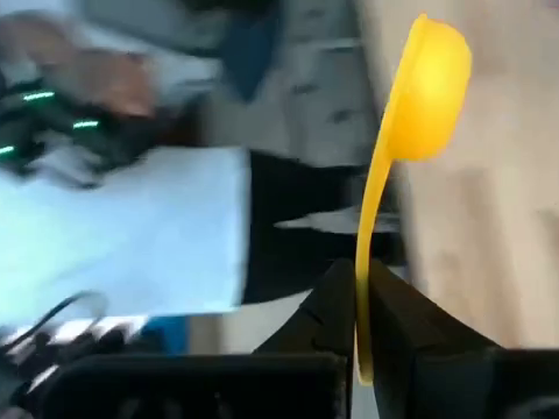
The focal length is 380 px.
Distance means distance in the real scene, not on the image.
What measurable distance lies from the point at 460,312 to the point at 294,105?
1936 millimetres

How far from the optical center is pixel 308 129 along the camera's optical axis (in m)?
2.019

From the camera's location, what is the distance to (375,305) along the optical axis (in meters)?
0.079

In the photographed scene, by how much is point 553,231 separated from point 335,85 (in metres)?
1.665

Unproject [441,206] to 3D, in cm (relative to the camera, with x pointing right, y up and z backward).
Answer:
(15.4, 0.3, -34.4)

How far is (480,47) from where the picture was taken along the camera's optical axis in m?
0.304

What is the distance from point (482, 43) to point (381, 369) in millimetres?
325

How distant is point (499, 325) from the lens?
294mm

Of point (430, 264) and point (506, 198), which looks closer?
point (506, 198)

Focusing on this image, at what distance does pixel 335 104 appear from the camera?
180.3 centimetres

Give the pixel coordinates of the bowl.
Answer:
(426, 86)

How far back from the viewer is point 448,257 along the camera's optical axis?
0.337m

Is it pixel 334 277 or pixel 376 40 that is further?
pixel 376 40

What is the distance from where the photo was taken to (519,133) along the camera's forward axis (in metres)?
0.276

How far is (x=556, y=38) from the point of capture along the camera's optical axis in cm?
25.1

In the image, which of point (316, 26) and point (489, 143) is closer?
point (489, 143)

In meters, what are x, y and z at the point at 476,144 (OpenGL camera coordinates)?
(0.171, 0.056, -0.309)

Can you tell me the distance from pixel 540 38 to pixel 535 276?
0.589 ft
